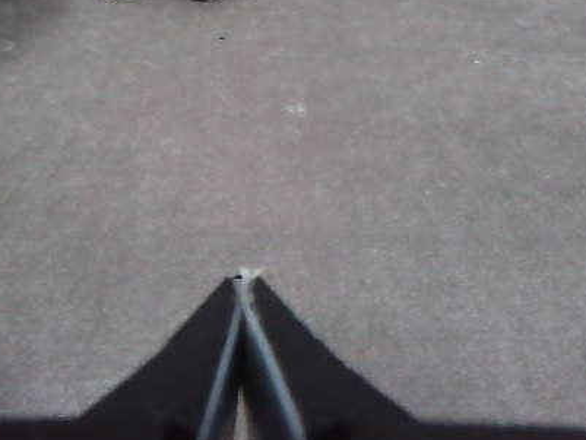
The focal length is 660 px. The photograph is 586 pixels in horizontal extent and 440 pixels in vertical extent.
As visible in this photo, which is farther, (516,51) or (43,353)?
(516,51)

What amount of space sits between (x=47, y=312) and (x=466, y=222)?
20.5 cm

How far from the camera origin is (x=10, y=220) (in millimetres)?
299

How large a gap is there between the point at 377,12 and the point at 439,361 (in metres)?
0.360

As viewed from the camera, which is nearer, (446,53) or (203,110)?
(203,110)

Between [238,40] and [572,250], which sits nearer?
[572,250]

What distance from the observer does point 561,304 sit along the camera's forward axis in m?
0.305

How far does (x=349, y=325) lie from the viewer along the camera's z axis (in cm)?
27.9

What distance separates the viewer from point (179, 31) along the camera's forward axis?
1.570 ft

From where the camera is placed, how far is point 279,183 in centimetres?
34.7

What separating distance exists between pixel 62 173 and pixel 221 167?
83 millimetres

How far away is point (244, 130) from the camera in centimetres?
38.3

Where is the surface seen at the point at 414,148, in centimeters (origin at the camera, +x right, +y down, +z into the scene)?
(7.1, -4.2, 39.0)

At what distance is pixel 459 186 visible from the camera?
36.6 centimetres

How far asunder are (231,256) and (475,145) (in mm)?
180

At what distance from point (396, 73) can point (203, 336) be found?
1.283ft

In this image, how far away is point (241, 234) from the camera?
31.3cm

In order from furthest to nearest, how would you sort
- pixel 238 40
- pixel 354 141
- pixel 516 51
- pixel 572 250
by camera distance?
1. pixel 516 51
2. pixel 238 40
3. pixel 354 141
4. pixel 572 250

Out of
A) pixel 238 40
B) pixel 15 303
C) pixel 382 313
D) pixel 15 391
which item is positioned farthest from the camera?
pixel 238 40

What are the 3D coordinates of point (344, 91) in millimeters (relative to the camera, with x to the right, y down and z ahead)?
(34, -85, 433)

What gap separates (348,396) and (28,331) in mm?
201

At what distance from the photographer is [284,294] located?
0.287m

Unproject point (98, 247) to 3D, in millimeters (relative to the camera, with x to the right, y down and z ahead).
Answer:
(-87, 13, 293)
